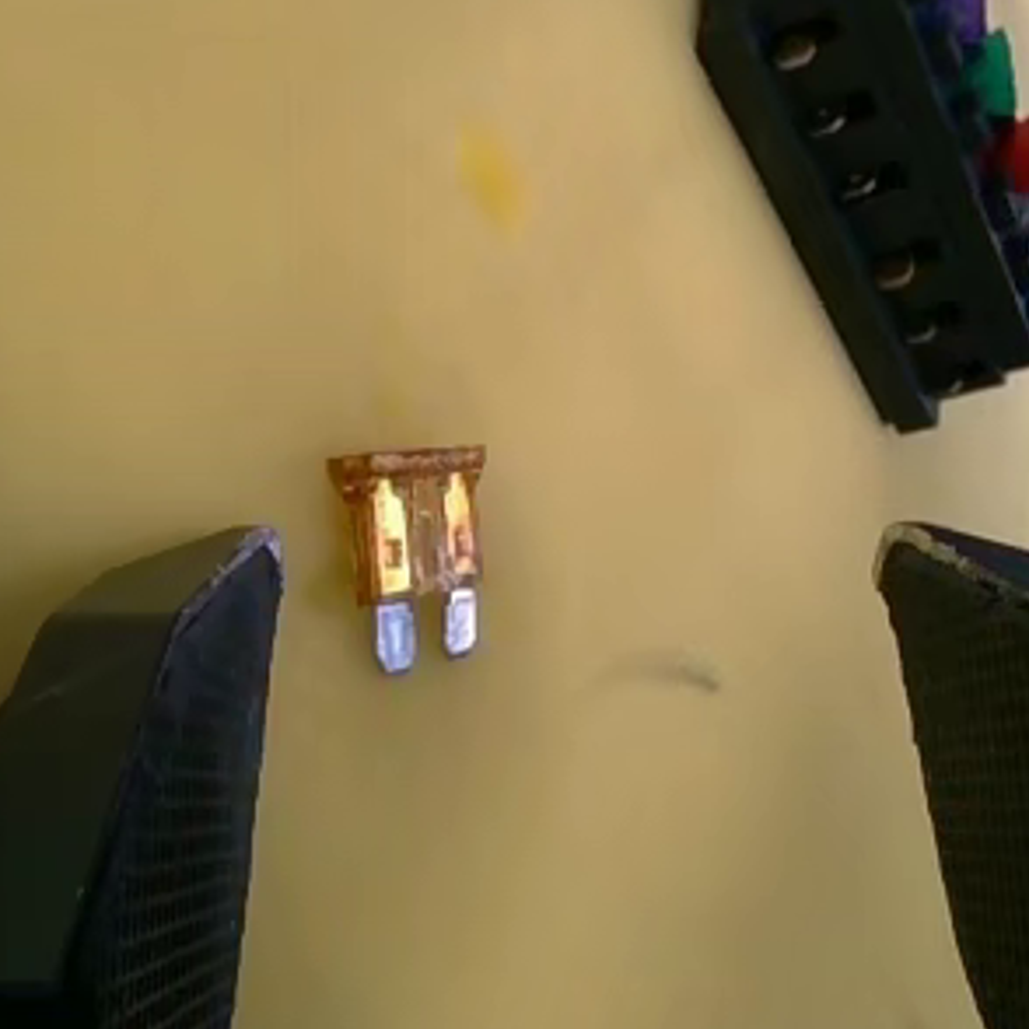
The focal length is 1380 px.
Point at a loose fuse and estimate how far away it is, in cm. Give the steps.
Pixel: (414, 537)
Edges: (402, 448), (453, 656)
Apparent size = √((453 − 402)² + (656 − 448)²) = 214 px
Actual size ≈ 1.8 cm
Depth = focal length × actual size / apparent size = 1380 × 1.8 / 214 = 11.6 cm
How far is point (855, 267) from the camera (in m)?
0.23
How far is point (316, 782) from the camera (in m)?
0.10
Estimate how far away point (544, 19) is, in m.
0.16
